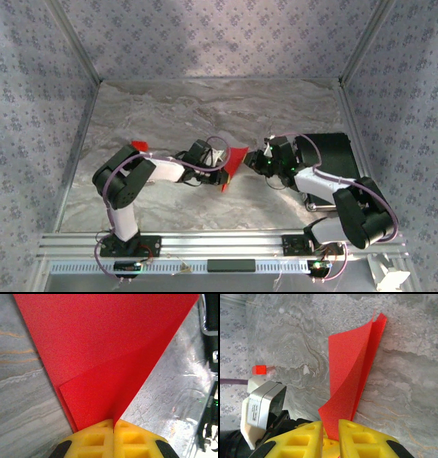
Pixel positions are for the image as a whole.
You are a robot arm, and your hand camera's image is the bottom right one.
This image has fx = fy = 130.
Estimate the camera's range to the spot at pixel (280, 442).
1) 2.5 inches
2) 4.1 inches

1

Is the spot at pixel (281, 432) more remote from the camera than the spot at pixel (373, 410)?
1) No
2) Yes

2

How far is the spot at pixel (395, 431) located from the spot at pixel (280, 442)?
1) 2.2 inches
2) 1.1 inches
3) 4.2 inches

3

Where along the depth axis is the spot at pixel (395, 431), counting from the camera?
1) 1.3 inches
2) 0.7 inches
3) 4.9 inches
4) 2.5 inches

3

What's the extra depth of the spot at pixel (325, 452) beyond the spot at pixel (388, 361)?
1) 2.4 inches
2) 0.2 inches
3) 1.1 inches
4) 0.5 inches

3

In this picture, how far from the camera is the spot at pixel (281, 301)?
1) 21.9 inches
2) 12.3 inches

2

